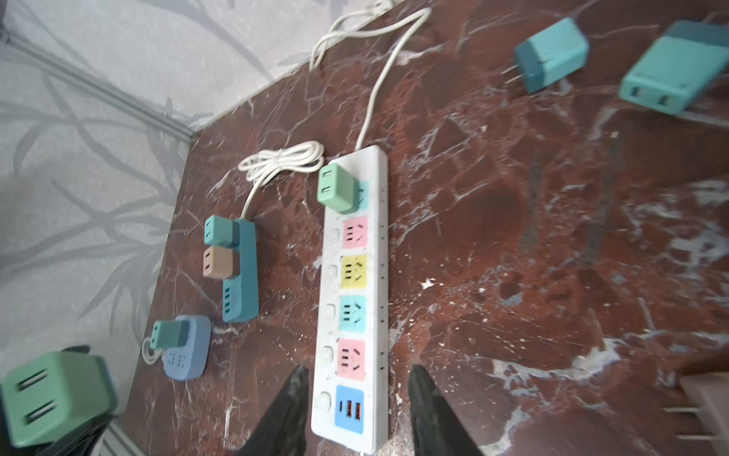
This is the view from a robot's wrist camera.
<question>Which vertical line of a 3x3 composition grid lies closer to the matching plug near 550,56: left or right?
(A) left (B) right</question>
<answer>B</answer>
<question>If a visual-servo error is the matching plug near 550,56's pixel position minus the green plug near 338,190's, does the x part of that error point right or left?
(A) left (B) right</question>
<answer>B</answer>
